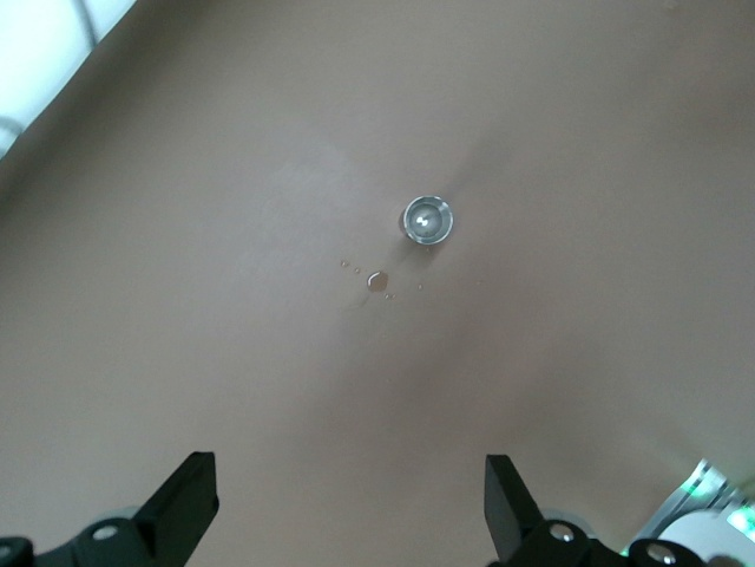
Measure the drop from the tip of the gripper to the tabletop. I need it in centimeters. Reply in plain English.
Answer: The tool tip's height over the tabletop is 40.5cm.
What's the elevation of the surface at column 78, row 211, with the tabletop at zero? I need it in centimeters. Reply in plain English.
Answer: The surface at column 78, row 211 is 0.0cm above the tabletop.
